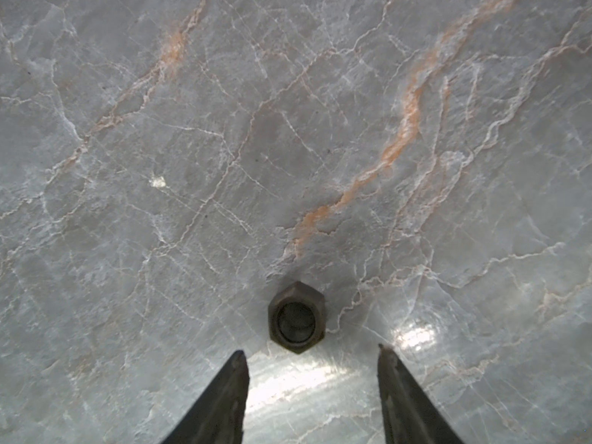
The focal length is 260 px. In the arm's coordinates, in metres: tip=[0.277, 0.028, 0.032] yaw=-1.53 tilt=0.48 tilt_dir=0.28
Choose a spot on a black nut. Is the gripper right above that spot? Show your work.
Black nut: pixel (298, 302)
Spot straight below the gripper: (312, 349)
Error right in the image: about -0.005 m
Error up in the image: about 0.017 m
Image right, in the arm's axes = (cos(yaw), sin(yaw)) = (cos(-1.53), sin(-1.53)) = (0.041, -0.999)
Image up, in the arm's axes = (-sin(yaw), cos(yaw)) = (0.999, 0.041)
Move = error right * image right + error up * image up = -0.005 * (0.041, -0.999) + 0.017 * (0.999, 0.041) = (0.017, 0.006) m
New position = tip + move = (0.277, 0.028) + (0.017, 0.006) = (0.294, 0.034) m
Distance to move = sqrt(0.017^2 + 0.006^2) = 0.018 m
Lined up (within 0.02 m)? 0.018 < 0.02, so yes
